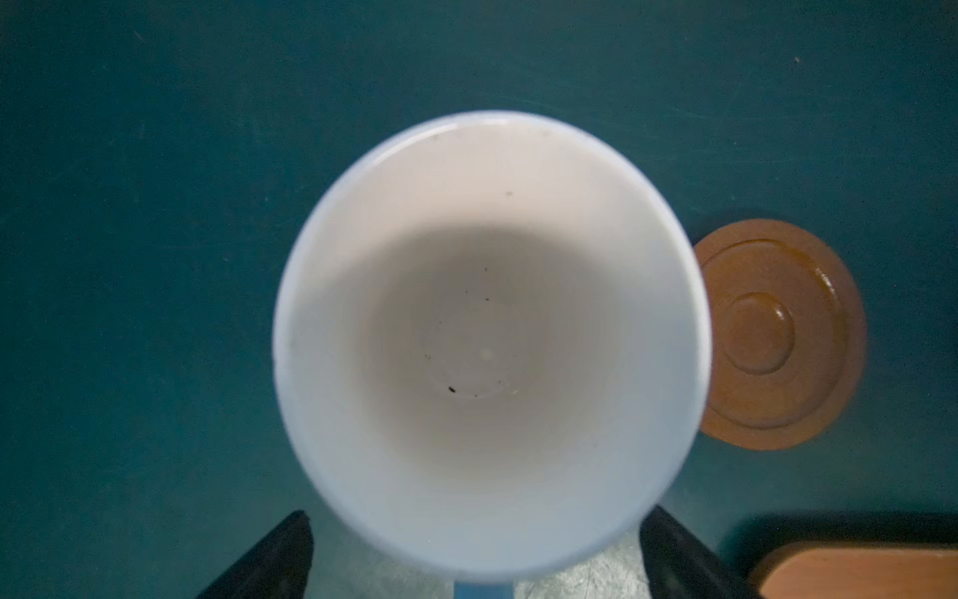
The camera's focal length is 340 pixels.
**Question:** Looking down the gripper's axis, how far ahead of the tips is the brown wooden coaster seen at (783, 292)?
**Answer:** around 10 centimetres

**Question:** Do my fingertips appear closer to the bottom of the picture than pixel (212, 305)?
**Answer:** yes

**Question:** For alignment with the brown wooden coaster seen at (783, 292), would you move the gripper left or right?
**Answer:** right

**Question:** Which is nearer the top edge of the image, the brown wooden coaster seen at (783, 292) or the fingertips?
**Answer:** the brown wooden coaster seen at (783, 292)

